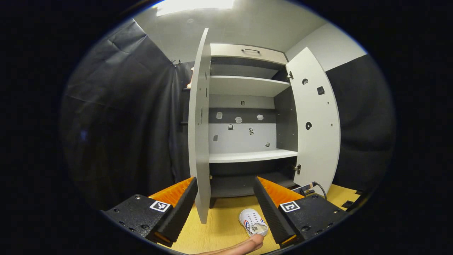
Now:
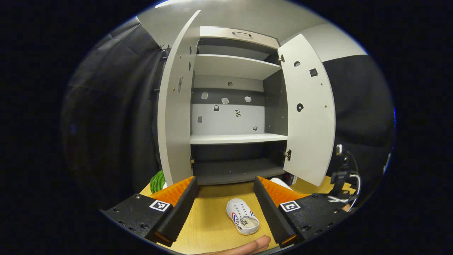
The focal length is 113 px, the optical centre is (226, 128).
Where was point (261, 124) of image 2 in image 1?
[272, 141]
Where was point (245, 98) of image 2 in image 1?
[257, 116]
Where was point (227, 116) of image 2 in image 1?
[241, 135]
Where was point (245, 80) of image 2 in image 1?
[257, 98]
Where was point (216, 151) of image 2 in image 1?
[231, 166]
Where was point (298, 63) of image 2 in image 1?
[306, 80]
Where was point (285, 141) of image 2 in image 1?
[295, 157]
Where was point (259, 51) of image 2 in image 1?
[269, 68]
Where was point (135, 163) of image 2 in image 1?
[152, 176]
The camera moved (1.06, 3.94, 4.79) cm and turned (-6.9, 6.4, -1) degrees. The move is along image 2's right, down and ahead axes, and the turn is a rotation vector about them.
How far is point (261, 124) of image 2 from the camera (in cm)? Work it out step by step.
Match in image 1: (272, 141)
Lens distortion: small
Without the rotation = (272, 141) rotated by (6.9, -6.4, 1) degrees = (258, 128)
Shift in y = 128 - 124 = 4 px, too small to triangulate
Estimated depth ≈ 74.4 cm
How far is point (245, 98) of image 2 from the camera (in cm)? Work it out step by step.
Match in image 1: (257, 116)
Lens distortion: too large to triangulate
Estimated depth ≈ 71.0 cm
